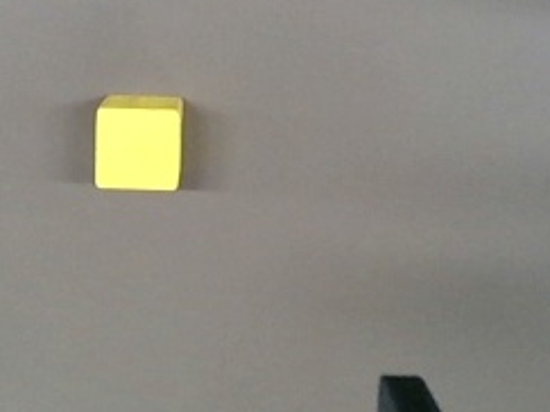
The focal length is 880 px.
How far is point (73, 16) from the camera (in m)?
0.562
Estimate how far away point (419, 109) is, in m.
0.562
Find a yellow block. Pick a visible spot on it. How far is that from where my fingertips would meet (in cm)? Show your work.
Where the fingertips would meet: pixel (129, 397), depth: about 16.4 cm
Yellow block: pixel (141, 143), depth: about 51.7 cm
Forward = object depth - fingertip depth = 51.7 - 16.4 = 35.3 cm
Right of the fingertips: about -1.6 cm
Down from the fingertips: about -2.1 cm
Distance = sqrt(forward^2 + right^2 + down^2) = sqrt(35.3^2 + (-1.6)^2 + (-2.1)^2) = 35.4 cm
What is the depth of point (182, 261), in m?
0.582
